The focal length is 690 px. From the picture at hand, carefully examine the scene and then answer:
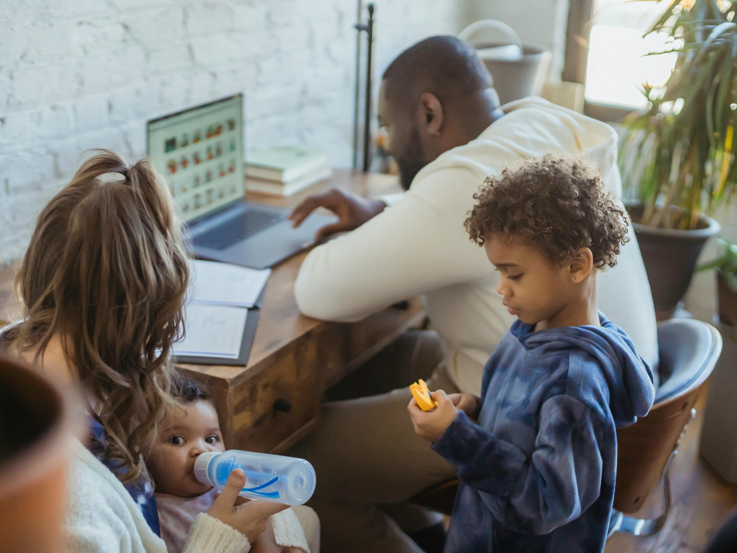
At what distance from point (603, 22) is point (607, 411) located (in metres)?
2.51

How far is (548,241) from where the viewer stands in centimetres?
89

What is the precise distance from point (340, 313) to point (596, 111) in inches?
88.9

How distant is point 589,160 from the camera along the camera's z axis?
1.23 metres

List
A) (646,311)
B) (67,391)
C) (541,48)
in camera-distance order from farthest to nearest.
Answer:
1. (541,48)
2. (646,311)
3. (67,391)

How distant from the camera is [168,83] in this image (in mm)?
1760

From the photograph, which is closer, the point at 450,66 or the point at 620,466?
the point at 620,466

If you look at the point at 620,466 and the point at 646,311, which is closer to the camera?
the point at 620,466

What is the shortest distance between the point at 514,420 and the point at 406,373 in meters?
0.83

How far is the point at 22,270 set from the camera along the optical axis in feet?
2.83

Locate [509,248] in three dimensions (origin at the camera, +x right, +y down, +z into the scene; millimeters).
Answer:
(188, -38, 927)

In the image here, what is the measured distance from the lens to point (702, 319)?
9.14 feet

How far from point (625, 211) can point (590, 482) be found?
43 cm

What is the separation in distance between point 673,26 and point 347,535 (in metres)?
1.78

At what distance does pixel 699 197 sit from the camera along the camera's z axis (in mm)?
2283

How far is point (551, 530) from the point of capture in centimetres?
92

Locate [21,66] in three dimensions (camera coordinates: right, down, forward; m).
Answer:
(-0.70, -0.42, 1.37)

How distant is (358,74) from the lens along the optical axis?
2105 millimetres

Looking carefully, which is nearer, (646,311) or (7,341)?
(7,341)

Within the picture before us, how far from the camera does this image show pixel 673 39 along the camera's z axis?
2.11 m

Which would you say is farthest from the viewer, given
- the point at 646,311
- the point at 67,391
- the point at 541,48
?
the point at 541,48

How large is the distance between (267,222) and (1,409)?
59.5 inches

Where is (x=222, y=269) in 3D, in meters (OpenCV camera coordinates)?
(-0.31, -0.02, 1.46)
